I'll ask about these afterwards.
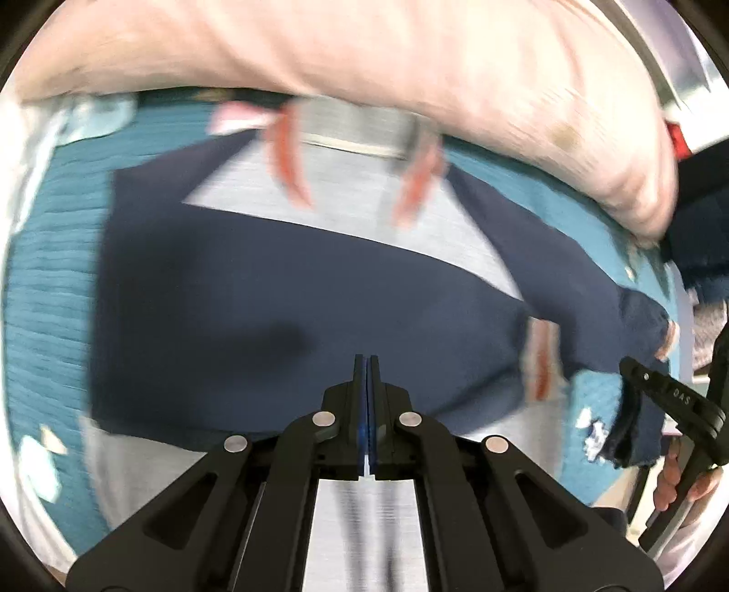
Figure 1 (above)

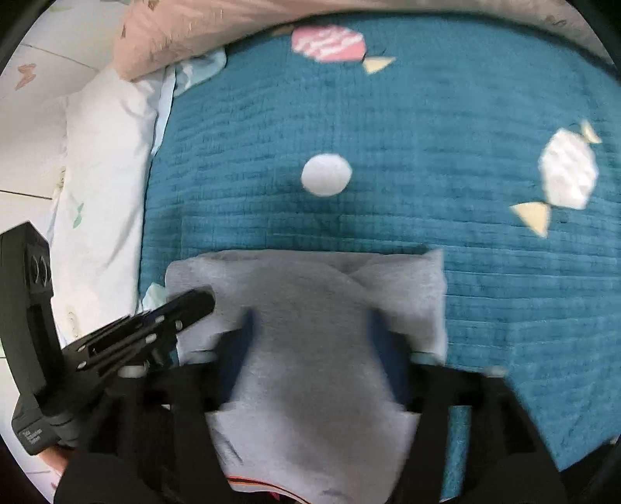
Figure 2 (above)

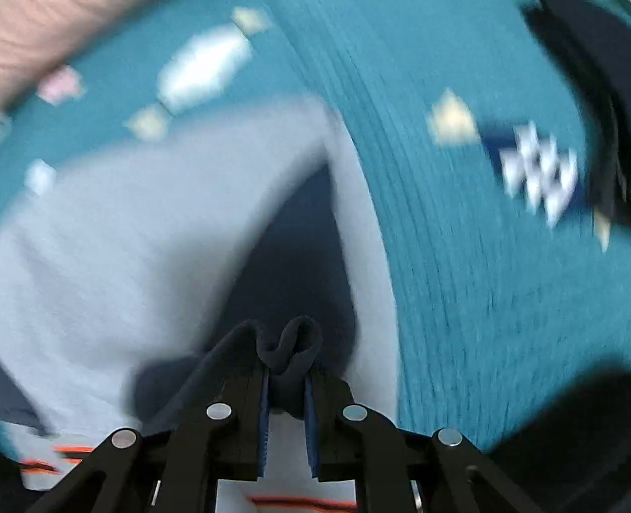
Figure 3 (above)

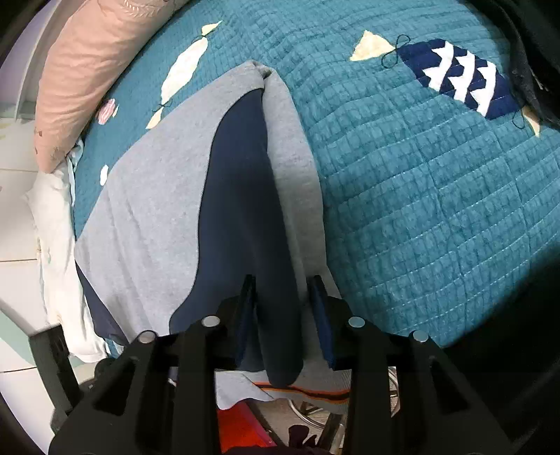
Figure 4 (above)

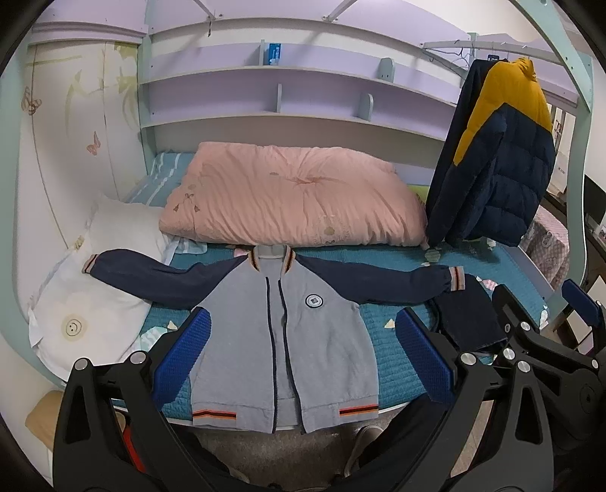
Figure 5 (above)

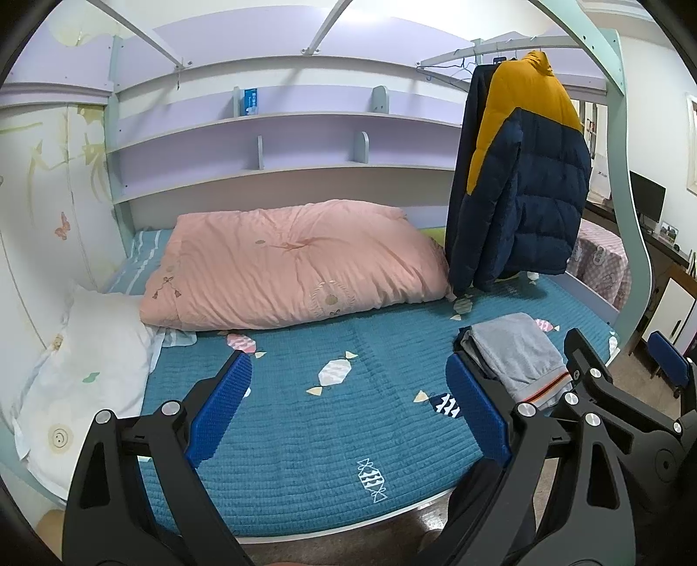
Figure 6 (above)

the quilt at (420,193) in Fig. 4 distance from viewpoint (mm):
116
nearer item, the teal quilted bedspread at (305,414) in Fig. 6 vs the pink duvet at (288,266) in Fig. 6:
teal quilted bedspread
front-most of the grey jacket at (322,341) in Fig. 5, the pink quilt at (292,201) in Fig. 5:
grey jacket
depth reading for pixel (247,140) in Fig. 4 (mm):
143
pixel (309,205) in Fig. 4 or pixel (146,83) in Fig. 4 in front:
pixel (309,205) in Fig. 4
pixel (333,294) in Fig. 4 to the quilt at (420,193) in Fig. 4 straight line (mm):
89
